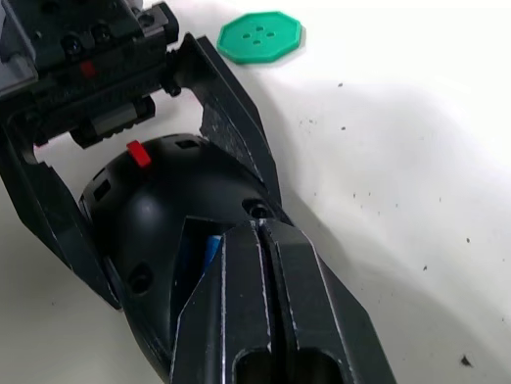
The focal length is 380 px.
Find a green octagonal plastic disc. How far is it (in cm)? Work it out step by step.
Location: (257, 37)
Edge pixels: (218, 39), (301, 35)
Size in pixels = sqrt((301 - 218)^2 + (39 - 35)^2) = 83 px
Actual size ≈ 4.6 cm
Depth = focal length * actual size / size in pixels = 380 * 4.6 / 83 = 21.1 cm
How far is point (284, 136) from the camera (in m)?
0.16
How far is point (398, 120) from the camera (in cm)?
15.4
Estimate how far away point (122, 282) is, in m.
0.11
